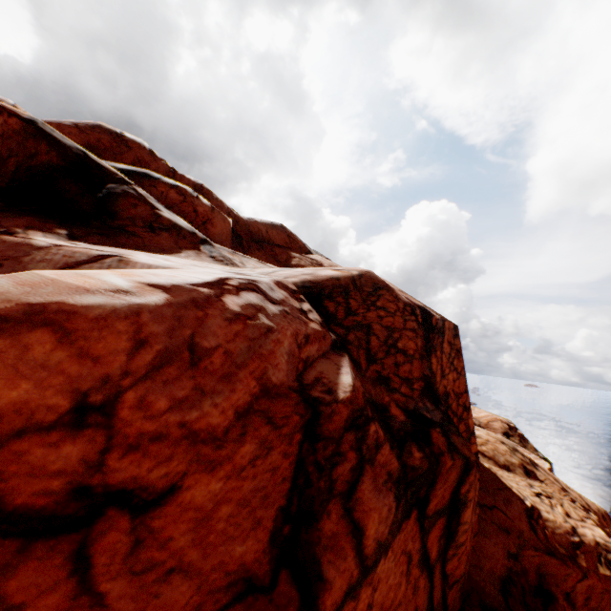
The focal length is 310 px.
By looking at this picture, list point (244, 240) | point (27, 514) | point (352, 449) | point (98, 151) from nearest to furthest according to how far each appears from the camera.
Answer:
point (27, 514) < point (352, 449) < point (98, 151) < point (244, 240)

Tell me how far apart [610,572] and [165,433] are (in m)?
14.1

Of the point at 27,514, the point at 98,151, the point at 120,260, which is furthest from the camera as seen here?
the point at 98,151

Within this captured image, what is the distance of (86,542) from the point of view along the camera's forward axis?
3074 millimetres

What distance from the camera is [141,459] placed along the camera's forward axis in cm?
323

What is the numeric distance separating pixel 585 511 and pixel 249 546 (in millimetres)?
16870

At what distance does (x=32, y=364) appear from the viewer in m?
2.61

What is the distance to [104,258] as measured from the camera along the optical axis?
7.22 metres

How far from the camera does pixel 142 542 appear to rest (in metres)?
3.34

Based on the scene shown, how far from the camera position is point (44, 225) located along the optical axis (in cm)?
834

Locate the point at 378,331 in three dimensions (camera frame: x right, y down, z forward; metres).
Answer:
(1.78, 0.64, 7.44)

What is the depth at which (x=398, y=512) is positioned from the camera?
5293 mm

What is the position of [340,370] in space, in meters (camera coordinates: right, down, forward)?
(0.65, 1.23, 5.74)

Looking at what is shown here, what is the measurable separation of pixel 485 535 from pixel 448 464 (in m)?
5.37

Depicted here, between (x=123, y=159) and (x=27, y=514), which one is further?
(x=123, y=159)

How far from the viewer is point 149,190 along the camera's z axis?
1406 cm

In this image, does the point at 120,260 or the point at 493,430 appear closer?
the point at 120,260

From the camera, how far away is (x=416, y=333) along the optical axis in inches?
316

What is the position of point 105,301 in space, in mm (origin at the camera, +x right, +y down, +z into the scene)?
(-1999, -43, 3053)

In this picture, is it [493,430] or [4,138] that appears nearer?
[4,138]

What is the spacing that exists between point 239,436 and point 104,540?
165 centimetres

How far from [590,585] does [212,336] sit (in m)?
13.3

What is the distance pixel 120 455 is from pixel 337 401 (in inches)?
121
